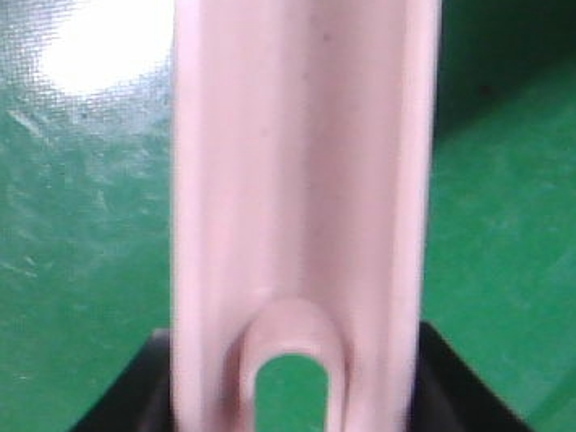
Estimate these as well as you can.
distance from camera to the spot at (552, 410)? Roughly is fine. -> 22cm
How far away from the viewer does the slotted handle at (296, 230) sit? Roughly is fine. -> 11cm
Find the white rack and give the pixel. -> I can't see the white rack here.
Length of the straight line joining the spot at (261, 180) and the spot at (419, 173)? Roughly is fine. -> 2cm
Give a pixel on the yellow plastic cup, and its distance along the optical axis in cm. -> I don't see any yellow plastic cup in this image.
